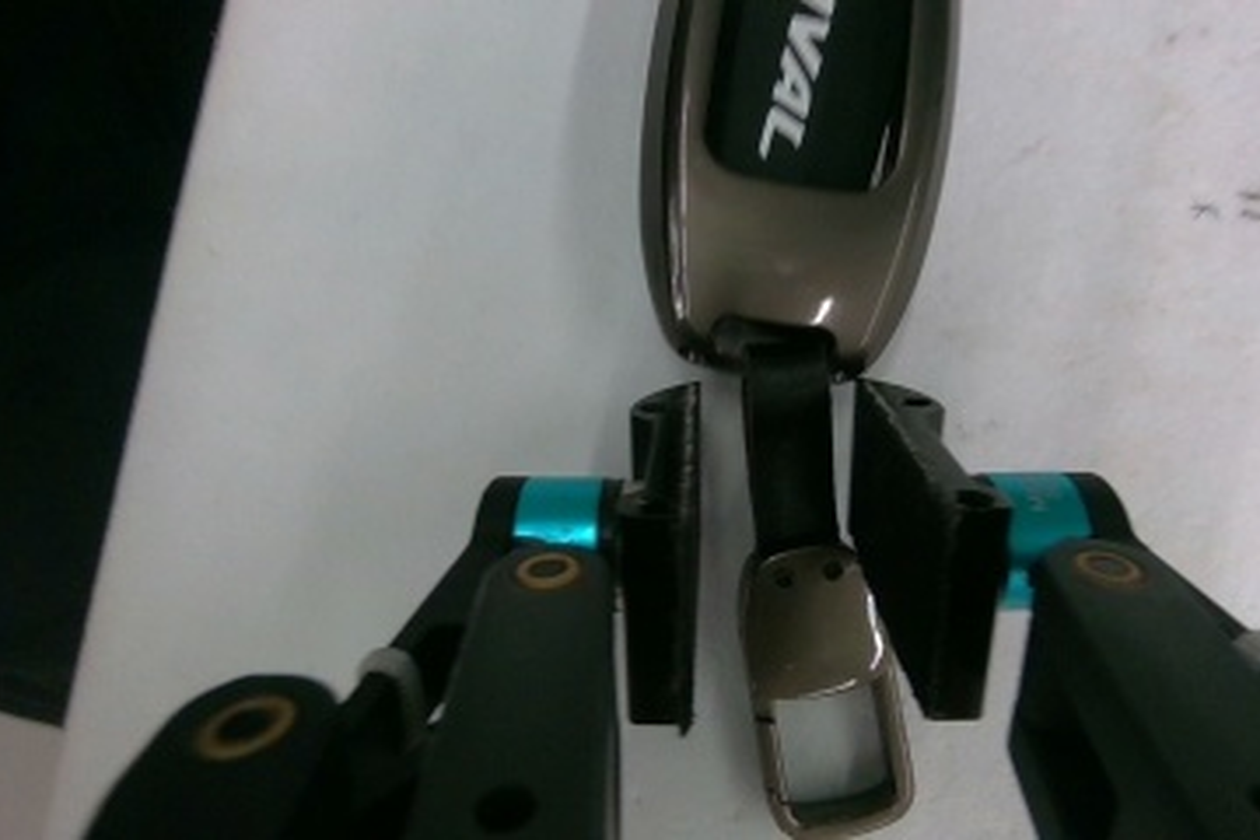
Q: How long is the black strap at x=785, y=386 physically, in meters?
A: Around 0.028 m, longest side.
